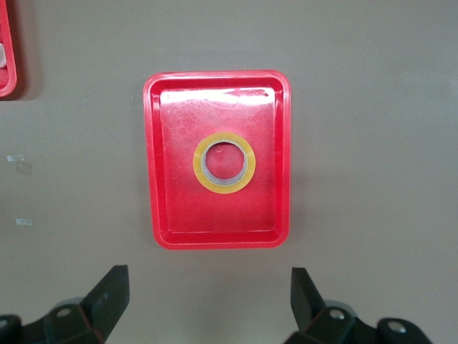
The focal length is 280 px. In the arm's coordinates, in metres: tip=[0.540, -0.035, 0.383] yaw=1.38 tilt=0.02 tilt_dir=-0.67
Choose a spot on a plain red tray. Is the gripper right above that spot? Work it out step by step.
Plain red tray: pixel (157, 165)
Going straight down, the gripper lands at: (225, 177)
Gap right in the image: about -0.128 m
Gap up in the image: about 0.028 m
Image right, in the arm's axes = (cos(yaw), sin(yaw)) = (cos(1.38), sin(1.38)) = (0.190, 0.982)
Image up, in the arm's axes = (-sin(yaw), cos(yaw)) = (-0.982, 0.190)
Move = gap right * image right + gap up * image up = -0.128 * (0.190, 0.982) + 0.028 * (-0.982, 0.190) = (-0.052, -0.120) m
Goal = tip + move = (0.540, -0.035) + (-0.052, -0.120) = (0.488, -0.155) m
Distance to move = sqrt((-0.052)^2 + (-0.120)^2) = 0.131 m
Lined up (within 0.02 m)? 0.131 >= 0.02, so no
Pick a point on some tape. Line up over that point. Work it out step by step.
Tape: pixel (224, 163)
Going straight down, the gripper lands at: (225, 177)
Gap right in the image: about -0.001 m
Gap up in the image: about 0.028 m
Image right, in the arm's axes = (cos(yaw), sin(yaw)) = (cos(1.38), sin(1.38)) = (0.190, 0.982)
Image up, in the arm's axes = (-sin(yaw), cos(yaw)) = (-0.982, 0.190)
Move = gap right * image right + gap up * image up = -0.001 * (0.190, 0.982) + 0.028 * (-0.982, 0.190) = (-0.028, 0.004) m
Goal = tip + move = (0.540, -0.035) + (-0.028, 0.004) = (0.512, -0.031) m
Distance to move = sqrt((-0.028)^2 + 0.004^2) = 0.028 m
Already lined up (within 0.02 m)? 0.028 >= 0.02, so no
